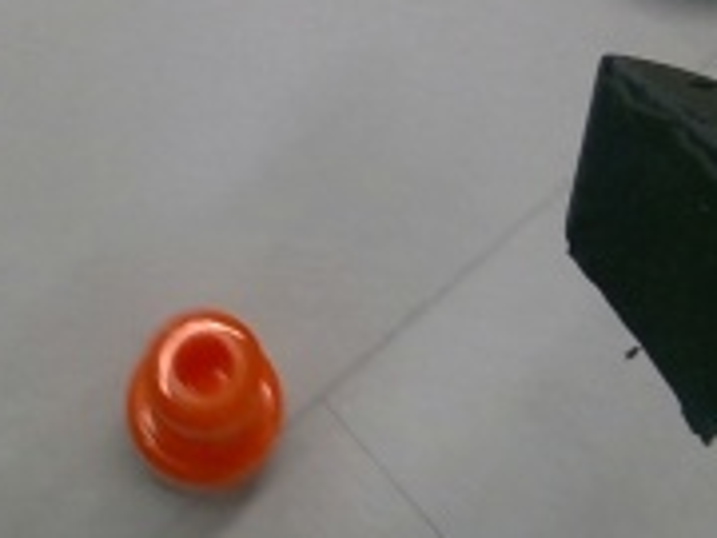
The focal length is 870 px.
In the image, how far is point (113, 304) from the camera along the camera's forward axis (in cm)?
15.9

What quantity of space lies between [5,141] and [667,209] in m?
0.13

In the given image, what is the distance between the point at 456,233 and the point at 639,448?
0.163 ft

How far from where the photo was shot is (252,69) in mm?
181

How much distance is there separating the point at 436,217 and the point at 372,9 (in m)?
0.05

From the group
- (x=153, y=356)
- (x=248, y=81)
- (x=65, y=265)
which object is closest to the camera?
(x=153, y=356)

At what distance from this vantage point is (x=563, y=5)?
199mm

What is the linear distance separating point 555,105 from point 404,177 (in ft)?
0.12

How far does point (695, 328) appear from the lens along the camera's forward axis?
0.10 meters

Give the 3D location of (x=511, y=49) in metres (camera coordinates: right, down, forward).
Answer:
(0.033, -0.048, 0.193)

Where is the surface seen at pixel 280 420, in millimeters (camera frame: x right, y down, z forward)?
(-13, 25, 144)

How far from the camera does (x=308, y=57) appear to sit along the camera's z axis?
0.18 meters

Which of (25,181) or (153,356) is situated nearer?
(153,356)

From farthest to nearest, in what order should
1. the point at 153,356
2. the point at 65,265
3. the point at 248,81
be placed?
the point at 248,81 > the point at 65,265 > the point at 153,356

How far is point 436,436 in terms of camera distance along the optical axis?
161 mm

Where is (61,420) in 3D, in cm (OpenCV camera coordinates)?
(-5.3, 2.7, 15.0)

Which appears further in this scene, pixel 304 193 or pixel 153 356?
pixel 304 193

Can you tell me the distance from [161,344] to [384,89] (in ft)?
0.28

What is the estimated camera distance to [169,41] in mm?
181

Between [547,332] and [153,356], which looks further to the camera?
[547,332]

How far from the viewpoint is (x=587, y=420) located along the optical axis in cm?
16.7

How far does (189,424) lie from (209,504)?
0.104ft

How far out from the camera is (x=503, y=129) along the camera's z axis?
185 millimetres
